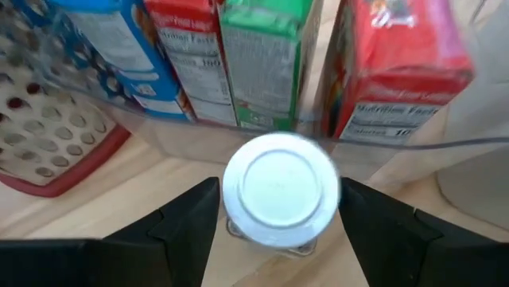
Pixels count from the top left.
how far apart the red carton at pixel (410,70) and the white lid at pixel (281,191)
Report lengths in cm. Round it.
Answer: 7 centimetres
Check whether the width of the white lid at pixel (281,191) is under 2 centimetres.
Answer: no
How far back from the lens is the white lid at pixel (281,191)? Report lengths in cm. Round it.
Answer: 10 centimetres
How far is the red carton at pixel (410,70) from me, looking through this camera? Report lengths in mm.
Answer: 97 millimetres
